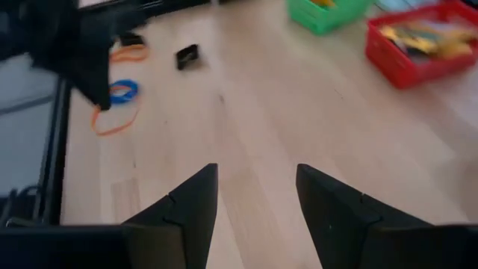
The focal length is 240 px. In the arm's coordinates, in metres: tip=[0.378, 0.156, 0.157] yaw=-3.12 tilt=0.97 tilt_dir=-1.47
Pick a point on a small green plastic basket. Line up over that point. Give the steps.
Small green plastic basket: pixel (321, 19)
Where the gripper would land: (266, 246)
Error right in the image ~ 0.113 m
Error up in the image ~ 0.340 m
Image right, in the arm's axes = (cos(yaw), sin(yaw)) = (cos(-3.12), sin(-3.12)) = (-1.000, -0.022)
Image up, in the arm's axes = (-sin(yaw), cos(yaw)) = (0.022, -1.000)
Move = error right * image right + error up * image up = 0.113 * (-1.000, -0.022) + 0.340 * (0.022, -1.000) = (-0.106, -0.342) m
Target = tip + move = (0.378, 0.156) + (-0.106, -0.342) = (0.272, -0.186) m
Distance to move = sqrt((-0.106)**2 + (-0.342)**2) = 0.358 m
Lined up already (within 0.02 m)? 0.358 >= 0.02, so no
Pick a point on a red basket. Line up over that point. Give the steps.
Red basket: pixel (405, 73)
Where the gripper would land: (266, 246)
Error right in the image ~ 0.199 m
Error up in the image ~ 0.205 m
Image right, in the arm's axes = (cos(yaw), sin(yaw)) = (cos(-3.12), sin(-3.12)) = (-1.000, -0.022)
Image up, in the arm's axes = (-sin(yaw), cos(yaw)) = (0.022, -1.000)
Move = error right * image right + error up * image up = 0.199 * (-1.000, -0.022) + 0.205 * (0.022, -1.000) = (-0.194, -0.209) m
Target = tip + move = (0.378, 0.156) + (-0.194, -0.209) = (0.184, -0.053) m
Distance to move = sqrt((-0.194)**2 + (-0.209)**2) = 0.285 m
Lined up already (within 0.02 m)? 0.285 >= 0.02, so no
